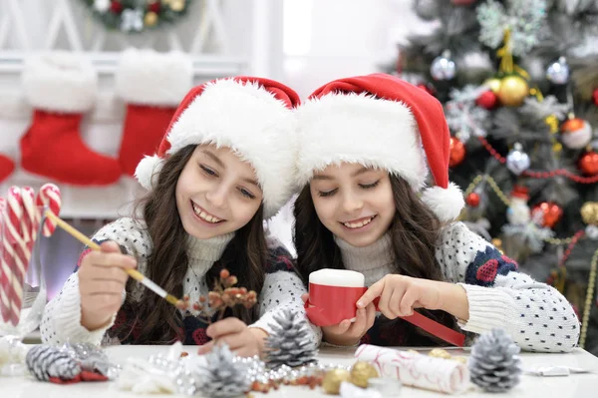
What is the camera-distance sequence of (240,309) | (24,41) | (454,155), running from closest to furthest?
(240,309) → (454,155) → (24,41)

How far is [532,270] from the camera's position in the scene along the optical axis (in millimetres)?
2268

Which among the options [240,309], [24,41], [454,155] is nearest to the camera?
[240,309]

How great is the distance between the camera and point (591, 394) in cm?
80

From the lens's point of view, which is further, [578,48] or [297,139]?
[578,48]

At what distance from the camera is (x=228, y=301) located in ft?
2.67

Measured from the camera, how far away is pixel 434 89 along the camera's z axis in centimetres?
233

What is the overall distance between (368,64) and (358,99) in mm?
1789

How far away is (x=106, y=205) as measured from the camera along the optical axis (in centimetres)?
271

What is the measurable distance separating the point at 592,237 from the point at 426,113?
127 cm

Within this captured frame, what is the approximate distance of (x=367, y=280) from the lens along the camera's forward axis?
1345mm

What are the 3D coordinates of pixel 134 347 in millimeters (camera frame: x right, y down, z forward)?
(-251, 226, 1031)

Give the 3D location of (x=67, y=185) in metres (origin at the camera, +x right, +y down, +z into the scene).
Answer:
(-0.89, -0.05, 2.62)

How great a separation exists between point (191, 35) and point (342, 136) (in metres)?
2.07

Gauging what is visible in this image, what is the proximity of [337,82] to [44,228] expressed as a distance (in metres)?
0.64

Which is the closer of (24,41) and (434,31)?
(434,31)

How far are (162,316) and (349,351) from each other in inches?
14.1

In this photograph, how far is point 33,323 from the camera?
857 millimetres

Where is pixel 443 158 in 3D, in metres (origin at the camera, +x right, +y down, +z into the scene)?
(0.28, -0.08, 1.31)

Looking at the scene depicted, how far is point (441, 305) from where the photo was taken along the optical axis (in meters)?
1.11

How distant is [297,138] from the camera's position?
126cm

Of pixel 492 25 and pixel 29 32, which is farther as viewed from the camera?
pixel 29 32

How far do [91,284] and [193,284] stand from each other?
42cm
